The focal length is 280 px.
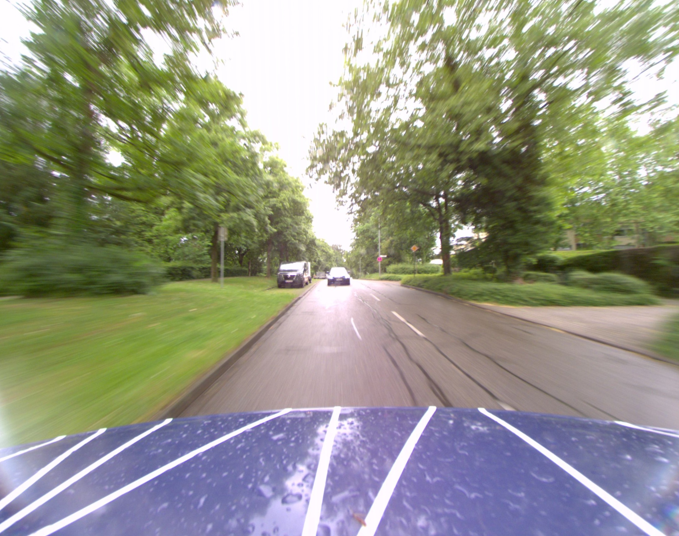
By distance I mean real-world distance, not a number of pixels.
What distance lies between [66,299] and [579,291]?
53.3 feet

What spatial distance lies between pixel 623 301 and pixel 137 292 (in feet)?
51.5

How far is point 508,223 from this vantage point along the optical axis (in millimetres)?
13005

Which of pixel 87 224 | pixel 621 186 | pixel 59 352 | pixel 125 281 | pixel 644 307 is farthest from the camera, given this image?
pixel 621 186

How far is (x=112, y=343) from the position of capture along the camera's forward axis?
4.69 metres

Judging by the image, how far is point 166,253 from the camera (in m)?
26.0

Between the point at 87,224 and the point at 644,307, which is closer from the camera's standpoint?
the point at 87,224

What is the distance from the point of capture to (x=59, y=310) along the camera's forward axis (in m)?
6.04

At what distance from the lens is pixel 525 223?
1274 cm

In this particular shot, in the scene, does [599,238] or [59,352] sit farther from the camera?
[599,238]

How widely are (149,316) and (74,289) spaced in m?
2.21

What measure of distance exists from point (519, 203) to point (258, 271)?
5435 centimetres

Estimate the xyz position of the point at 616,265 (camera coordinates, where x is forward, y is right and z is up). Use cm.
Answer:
(1372, 1344, 11)

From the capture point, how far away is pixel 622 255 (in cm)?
1337

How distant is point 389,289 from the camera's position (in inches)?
754

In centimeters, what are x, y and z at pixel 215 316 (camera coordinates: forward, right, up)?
(745, -329, -130)

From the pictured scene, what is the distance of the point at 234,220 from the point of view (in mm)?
15160

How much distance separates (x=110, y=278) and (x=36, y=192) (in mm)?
11461

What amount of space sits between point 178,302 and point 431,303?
9549 mm

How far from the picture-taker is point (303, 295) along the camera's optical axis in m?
15.5

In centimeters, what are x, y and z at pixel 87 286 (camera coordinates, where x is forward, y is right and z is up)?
(726, -651, -47)

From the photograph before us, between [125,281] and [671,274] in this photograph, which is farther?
[671,274]

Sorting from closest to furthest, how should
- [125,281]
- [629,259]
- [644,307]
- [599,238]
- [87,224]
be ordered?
[125,281] → [87,224] → [644,307] → [629,259] → [599,238]
